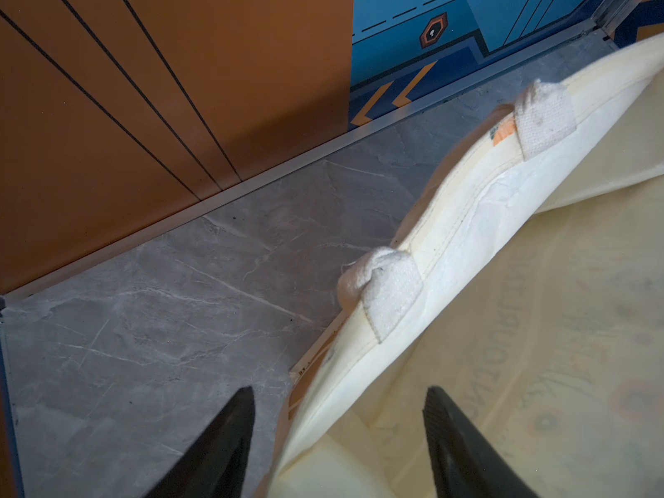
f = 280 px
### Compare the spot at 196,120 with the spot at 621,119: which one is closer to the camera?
In the depth comparison of the spot at 196,120 and the spot at 621,119, the closer one is the spot at 621,119.

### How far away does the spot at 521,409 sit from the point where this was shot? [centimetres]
The range from the camera to the spot at 521,409 is 23.2 cm.

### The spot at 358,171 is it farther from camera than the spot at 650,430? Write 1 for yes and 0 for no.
1

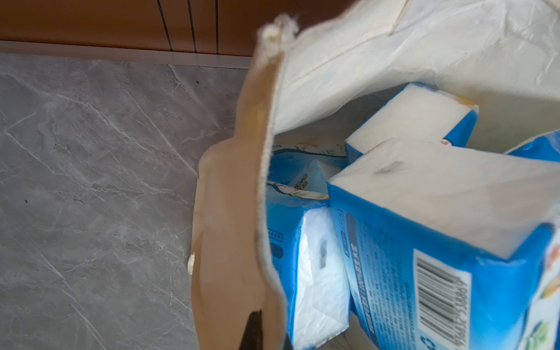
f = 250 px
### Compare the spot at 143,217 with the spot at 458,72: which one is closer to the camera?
In the depth comparison of the spot at 143,217 and the spot at 458,72, the closer one is the spot at 458,72.

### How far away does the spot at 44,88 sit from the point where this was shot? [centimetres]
The range from the camera to the spot at 44,88 is 33.2 cm.

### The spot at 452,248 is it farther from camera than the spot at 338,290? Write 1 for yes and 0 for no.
0

